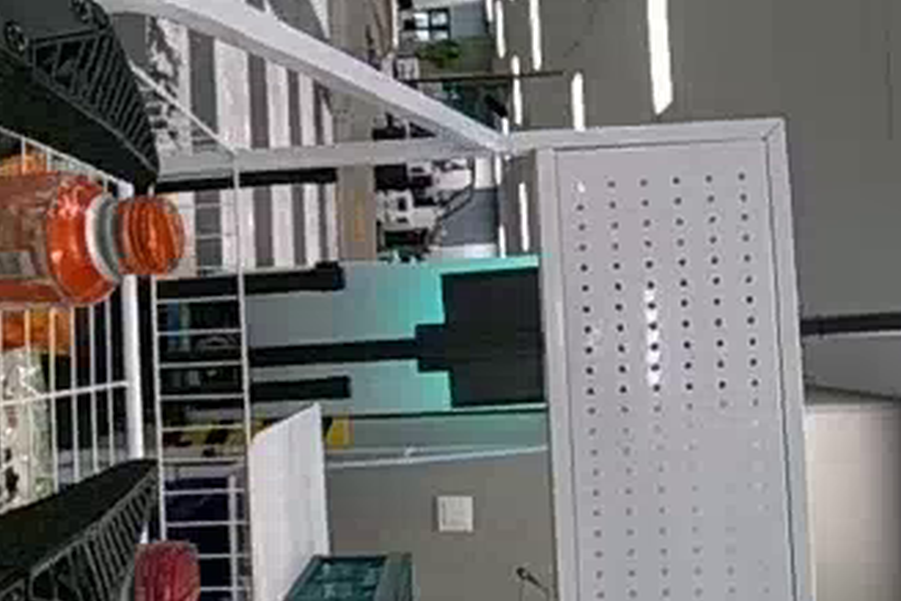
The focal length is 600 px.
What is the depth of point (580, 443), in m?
0.461
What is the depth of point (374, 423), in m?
2.152
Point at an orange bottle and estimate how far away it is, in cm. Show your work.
Position in the image: (17, 240)
Endpoints: (35, 171), (41, 303)
Size in pixels = sqrt((41 - 35)^2 + (303 - 171)^2) = 132 px
Real size: about 6.1 cm
Distance from the camera = focal length * real size / size in pixels = 600 * 6.1 / 132 = 27.7 cm
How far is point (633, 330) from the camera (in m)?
0.459
